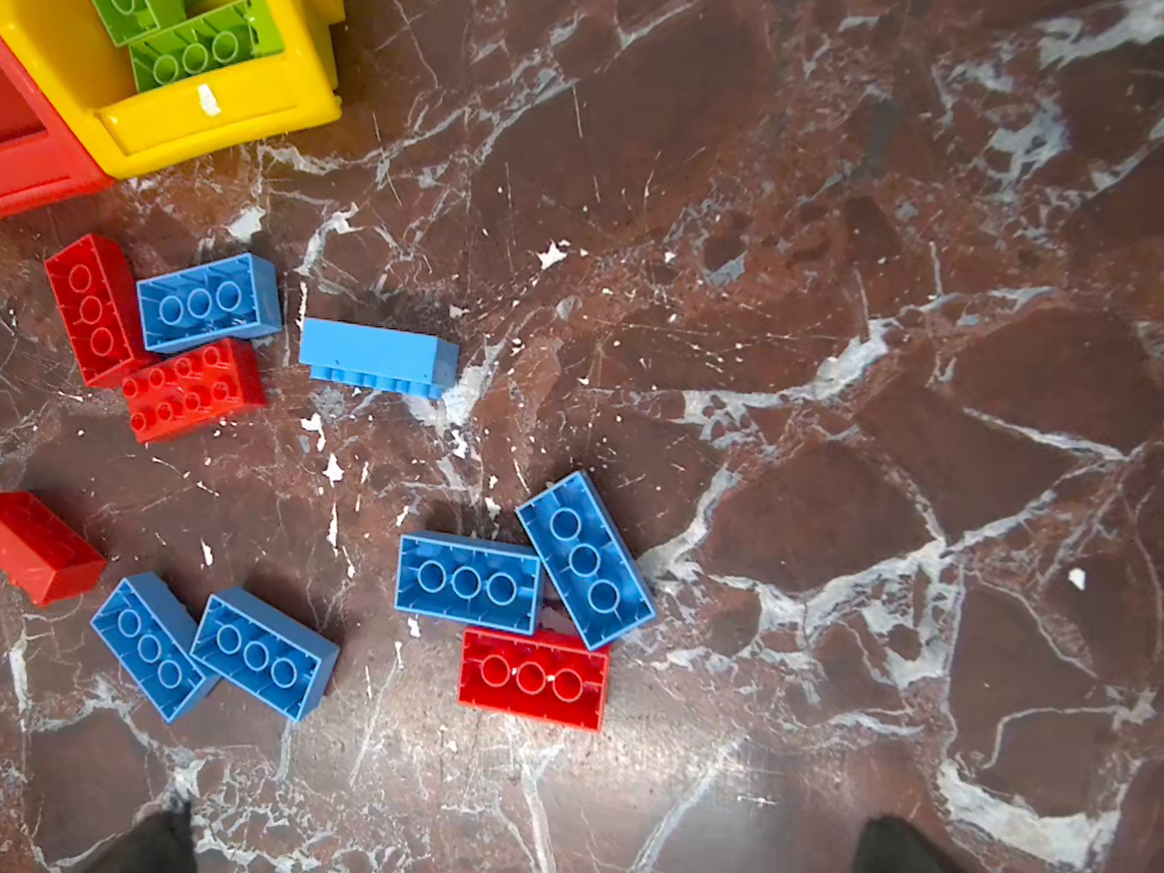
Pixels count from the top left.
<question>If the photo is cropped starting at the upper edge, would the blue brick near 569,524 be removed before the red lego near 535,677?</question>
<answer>yes</answer>
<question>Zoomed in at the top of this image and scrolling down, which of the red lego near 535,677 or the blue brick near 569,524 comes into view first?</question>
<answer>the blue brick</answer>
